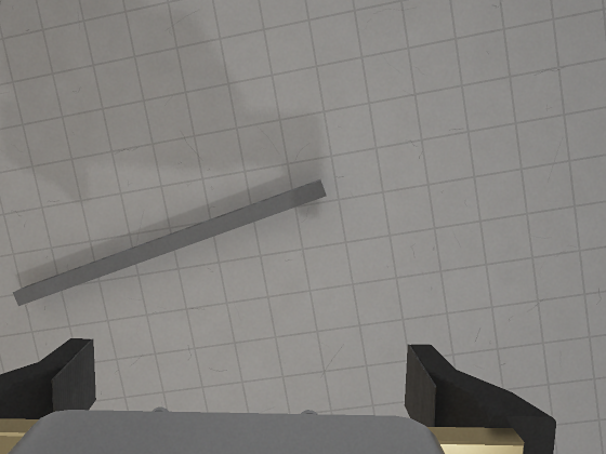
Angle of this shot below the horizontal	80 deg
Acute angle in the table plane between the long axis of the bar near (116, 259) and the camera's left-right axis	20 deg
